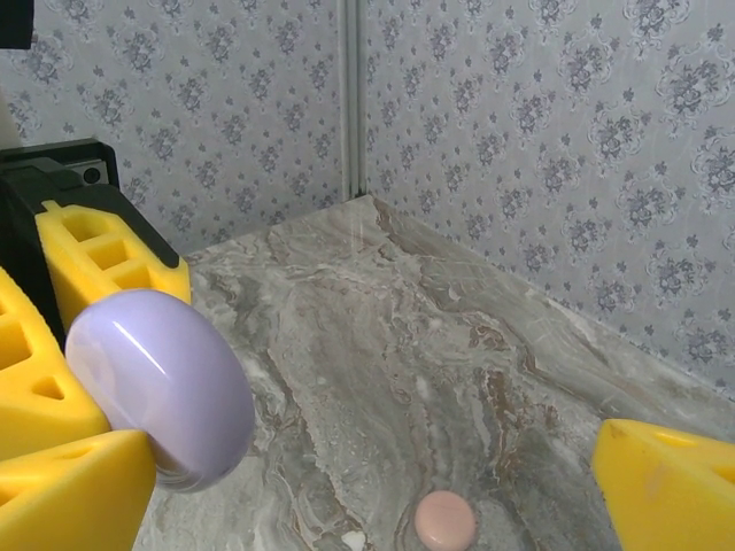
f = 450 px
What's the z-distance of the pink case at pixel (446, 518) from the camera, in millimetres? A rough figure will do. Approximately 368 millimetres.
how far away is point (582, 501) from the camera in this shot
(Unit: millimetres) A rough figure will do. Approximately 397 millimetres.
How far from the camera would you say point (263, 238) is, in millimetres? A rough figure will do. Approximately 771 millimetres.
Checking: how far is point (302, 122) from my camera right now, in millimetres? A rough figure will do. Approximately 825 millimetres.
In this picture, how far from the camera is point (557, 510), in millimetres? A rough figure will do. Approximately 391 millimetres.
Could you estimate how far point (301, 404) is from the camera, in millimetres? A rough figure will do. Approximately 485 millimetres.
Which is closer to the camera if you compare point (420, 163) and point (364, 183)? Point (420, 163).
